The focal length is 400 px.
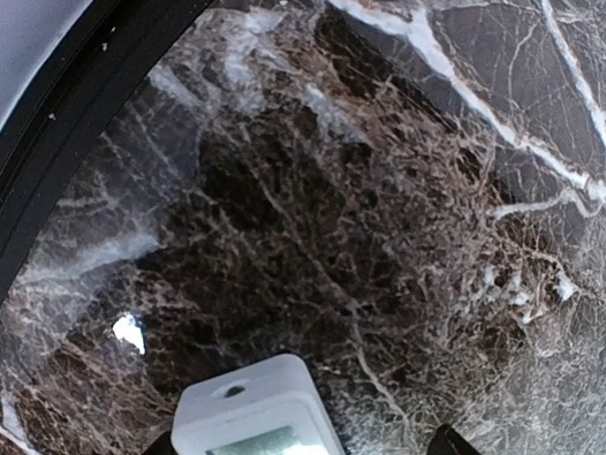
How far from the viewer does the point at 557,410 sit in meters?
0.116

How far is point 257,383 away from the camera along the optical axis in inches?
3.38

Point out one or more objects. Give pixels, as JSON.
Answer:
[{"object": "black frame rail", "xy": [44, 183]}]

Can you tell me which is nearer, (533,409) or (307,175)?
(307,175)

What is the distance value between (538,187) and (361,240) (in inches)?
2.14

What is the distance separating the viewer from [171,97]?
0.268 feet

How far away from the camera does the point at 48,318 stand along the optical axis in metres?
0.087

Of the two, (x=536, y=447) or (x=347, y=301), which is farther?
(x=536, y=447)

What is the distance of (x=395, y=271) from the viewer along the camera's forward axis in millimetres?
96

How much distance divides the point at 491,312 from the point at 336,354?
46 millimetres

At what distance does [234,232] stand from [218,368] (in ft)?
0.117

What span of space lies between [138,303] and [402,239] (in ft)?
0.217

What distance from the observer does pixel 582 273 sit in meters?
0.105

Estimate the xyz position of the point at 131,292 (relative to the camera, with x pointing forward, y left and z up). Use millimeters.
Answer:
(88, 41, -15)

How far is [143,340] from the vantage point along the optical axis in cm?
9.1

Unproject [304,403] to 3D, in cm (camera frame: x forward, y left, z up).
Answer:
(7.8, 0.0, -3.7)

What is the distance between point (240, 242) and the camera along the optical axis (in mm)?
90
